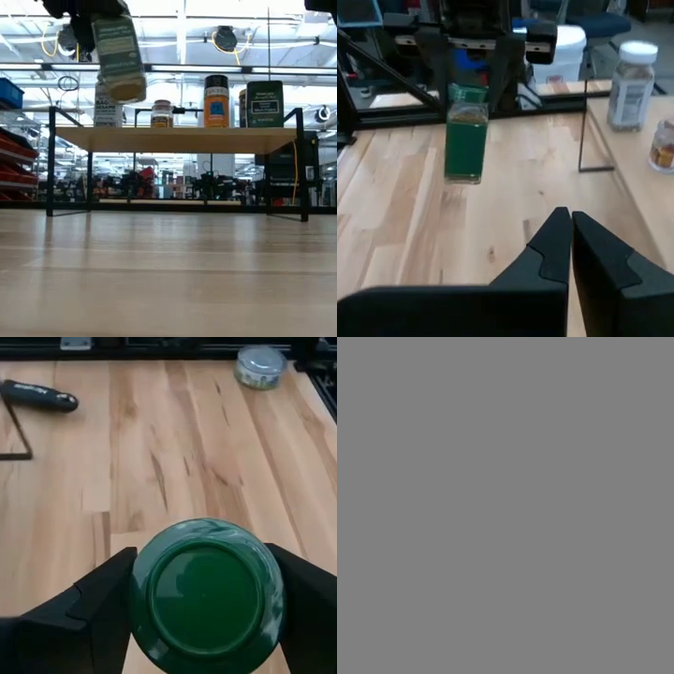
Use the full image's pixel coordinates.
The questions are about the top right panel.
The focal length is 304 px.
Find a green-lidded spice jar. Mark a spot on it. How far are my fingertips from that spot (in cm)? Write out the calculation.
Where the fingertips would meet: pixel (571, 222), depth ≈ 10.9 cm
Green-lidded spice jar: pixel (466, 141), depth ≈ 32.4 cm
Forward = object depth − fingertip depth = 32.4 − 10.9 = 21.5 cm
Right of the fingertips ≈ -9.1 cm
Down from the fingertips ≈ -5.1 cm
Straight-line distance = √(forward² + right² + down²) = √(21.5² + (-9.1)² + (-5.1)²) = 23.9 cm
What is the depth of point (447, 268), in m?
0.424
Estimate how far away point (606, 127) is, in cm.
42.9
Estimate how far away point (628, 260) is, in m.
0.068
